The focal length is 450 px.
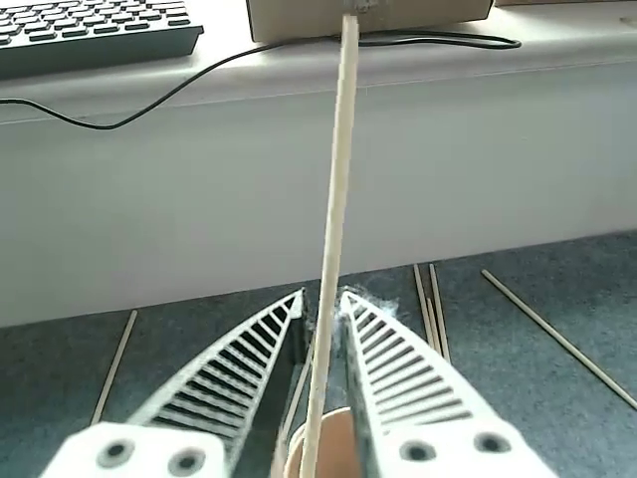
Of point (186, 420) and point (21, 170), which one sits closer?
point (186, 420)

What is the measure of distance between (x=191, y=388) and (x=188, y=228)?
1.341 ft

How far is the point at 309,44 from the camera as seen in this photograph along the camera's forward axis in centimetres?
38.4

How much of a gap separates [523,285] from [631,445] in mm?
199

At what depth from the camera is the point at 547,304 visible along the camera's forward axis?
541 millimetres

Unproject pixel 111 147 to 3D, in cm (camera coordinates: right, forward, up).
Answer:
(-17.5, 40.2, 7.6)

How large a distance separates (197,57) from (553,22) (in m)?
0.34

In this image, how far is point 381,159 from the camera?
469 millimetres

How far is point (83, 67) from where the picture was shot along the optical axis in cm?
34.9

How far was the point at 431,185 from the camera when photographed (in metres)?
0.51

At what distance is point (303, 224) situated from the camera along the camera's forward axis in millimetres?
516

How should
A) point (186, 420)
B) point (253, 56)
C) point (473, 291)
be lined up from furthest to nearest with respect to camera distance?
1. point (473, 291)
2. point (253, 56)
3. point (186, 420)

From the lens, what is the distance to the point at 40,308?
51.0 cm

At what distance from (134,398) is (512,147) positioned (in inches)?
18.49

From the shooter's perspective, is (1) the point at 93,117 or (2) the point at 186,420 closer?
(2) the point at 186,420

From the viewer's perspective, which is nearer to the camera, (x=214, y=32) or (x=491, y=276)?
(x=214, y=32)

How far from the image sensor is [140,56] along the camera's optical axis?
354mm

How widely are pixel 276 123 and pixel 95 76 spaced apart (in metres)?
0.15

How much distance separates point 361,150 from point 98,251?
11.59 inches

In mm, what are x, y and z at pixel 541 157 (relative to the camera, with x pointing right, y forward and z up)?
(266, 521, 87)

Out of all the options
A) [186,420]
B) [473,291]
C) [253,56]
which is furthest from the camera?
[473,291]

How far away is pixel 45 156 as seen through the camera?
0.40 m

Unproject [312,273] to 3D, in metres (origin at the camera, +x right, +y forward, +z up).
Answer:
(0.003, 0.572, -0.050)
